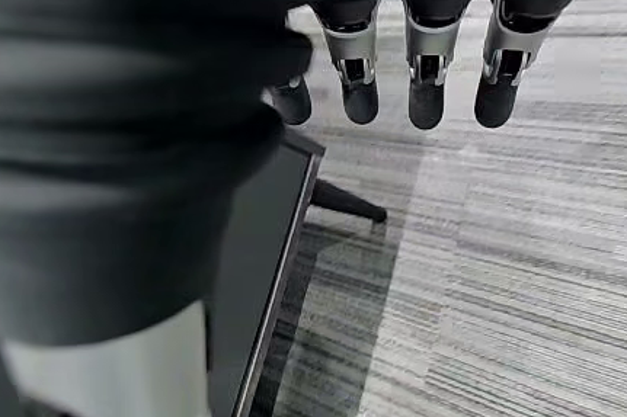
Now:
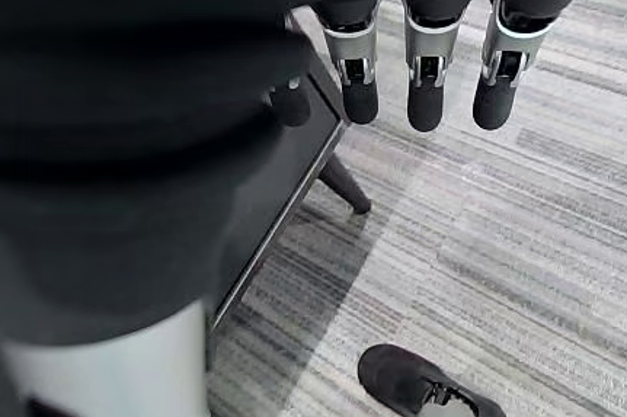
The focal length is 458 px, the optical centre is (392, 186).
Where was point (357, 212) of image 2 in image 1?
[376, 222]
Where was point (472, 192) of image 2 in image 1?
[473, 174]
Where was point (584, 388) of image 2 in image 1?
[625, 332]
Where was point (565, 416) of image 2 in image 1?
[613, 362]
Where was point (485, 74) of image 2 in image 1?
on the gripper
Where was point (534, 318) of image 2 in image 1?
[562, 277]
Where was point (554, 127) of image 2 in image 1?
[536, 88]
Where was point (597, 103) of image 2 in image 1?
[571, 53]
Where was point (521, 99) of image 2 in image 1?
hidden
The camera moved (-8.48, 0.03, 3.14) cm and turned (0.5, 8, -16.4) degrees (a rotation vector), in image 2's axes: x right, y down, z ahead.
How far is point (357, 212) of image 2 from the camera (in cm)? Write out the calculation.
In image 1: (376, 222)
Lens distortion: small
With the camera's turn undone = (376, 222) rotated by (-0.5, -8, 16.4) degrees = (302, 211)
Shift in x = 302 - 357 = -55 px
Pixels from centre = 302 - 392 = -90 px
Depth = (focal length × move right - pixels from centre × move ahead) / shift = (458 × (-8.48) - (-90) × 3.14) / (-55) = (-3883.84 - (-282.6)) / (-55) = -3601.24 / (-55) = 65.5 cm
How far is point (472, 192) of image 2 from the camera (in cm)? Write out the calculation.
In image 1: (473, 174)
Lens distortion: small
With the camera's turn undone = (473, 174) rotated by (-0.5, -8, 16.4) degrees = (409, 192)
Shift in x = 409 - 472 = -63 px
Pixels from centre = 409 - 392 = 17 px
Depth = (focal length × move right - pixels from centre × move ahead) / shift = (458 × (-8.48) - 17 × 3.14) / (-63) = (-3883.84 - 53.38) / (-63) = -3937.22 / (-63) = 62.5 cm
